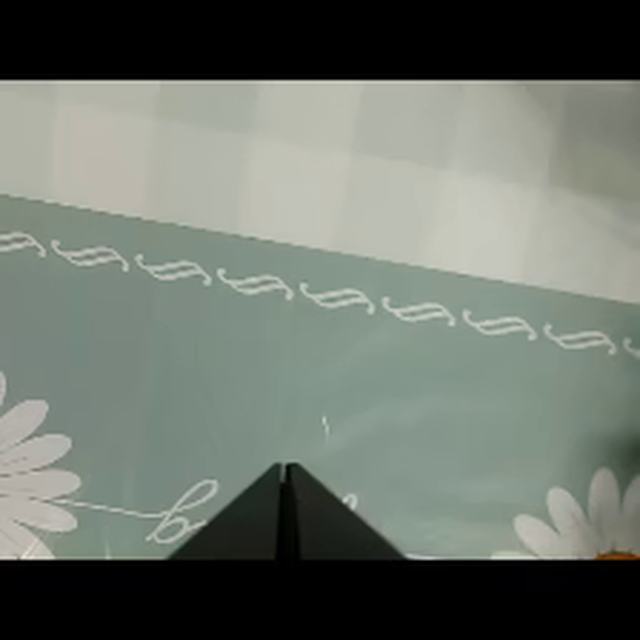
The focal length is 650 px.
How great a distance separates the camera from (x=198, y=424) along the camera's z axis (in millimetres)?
304

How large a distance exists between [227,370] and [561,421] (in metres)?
0.153

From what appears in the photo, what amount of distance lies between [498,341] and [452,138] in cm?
8.9

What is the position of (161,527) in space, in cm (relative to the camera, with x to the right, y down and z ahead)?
(-5.7, 8.4, 32.1)

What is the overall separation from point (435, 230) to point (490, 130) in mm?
44

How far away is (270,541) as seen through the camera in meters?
0.143

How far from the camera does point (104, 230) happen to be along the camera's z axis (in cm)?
27.9

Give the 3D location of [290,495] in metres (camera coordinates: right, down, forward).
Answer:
(0.003, 0.036, 0.169)

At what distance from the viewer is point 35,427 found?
0.306 meters

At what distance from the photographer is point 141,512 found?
31.8cm

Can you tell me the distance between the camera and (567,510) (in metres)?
0.309

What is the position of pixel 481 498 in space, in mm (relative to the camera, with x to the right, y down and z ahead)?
(96, 68, 310)

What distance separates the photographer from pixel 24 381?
299 mm

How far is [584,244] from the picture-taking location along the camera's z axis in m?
0.276

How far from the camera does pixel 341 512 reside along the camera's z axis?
0.154 m

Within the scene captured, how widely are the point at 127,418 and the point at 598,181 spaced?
0.228 m

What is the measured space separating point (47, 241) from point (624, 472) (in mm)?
279
